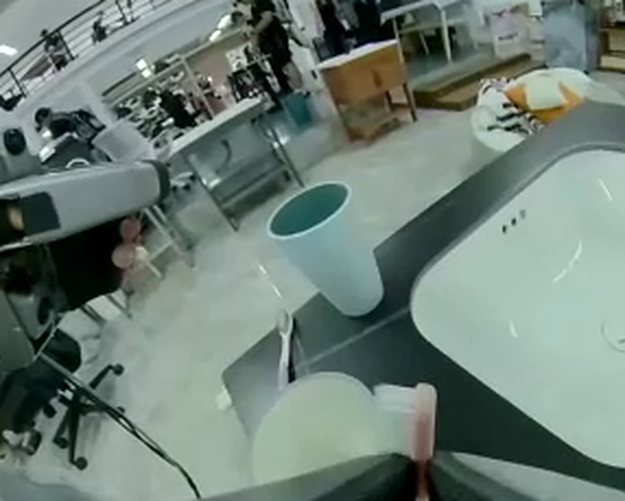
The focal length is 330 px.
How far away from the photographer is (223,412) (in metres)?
1.41

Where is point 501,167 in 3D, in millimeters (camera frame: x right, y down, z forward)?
(277, -136, 444)

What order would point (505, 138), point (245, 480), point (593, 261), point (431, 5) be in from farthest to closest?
point (431, 5)
point (505, 138)
point (245, 480)
point (593, 261)

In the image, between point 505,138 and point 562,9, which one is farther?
point 562,9

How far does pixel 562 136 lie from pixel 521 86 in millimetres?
1516

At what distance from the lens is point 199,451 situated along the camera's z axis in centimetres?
130.8

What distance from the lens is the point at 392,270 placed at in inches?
14.84

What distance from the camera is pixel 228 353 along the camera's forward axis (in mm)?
1705

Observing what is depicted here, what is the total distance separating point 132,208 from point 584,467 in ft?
1.04

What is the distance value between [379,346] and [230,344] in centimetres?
158.0

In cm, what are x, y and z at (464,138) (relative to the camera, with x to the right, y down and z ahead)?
(111.8, -90.0, 233.6)

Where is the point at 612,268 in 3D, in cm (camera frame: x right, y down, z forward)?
(42.1, 1.4, 34.3)

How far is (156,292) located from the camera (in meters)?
2.71

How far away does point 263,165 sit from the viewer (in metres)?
3.07

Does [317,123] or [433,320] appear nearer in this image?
[433,320]

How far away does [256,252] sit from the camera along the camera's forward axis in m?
2.38

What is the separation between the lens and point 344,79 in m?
2.69

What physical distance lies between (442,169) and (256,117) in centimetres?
154.3

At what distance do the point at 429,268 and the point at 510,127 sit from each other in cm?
170.7

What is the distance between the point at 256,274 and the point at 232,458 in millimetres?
1149

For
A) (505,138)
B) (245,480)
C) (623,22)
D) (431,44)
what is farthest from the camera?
(431,44)

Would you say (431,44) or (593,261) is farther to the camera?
(431,44)

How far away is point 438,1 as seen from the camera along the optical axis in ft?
10.77
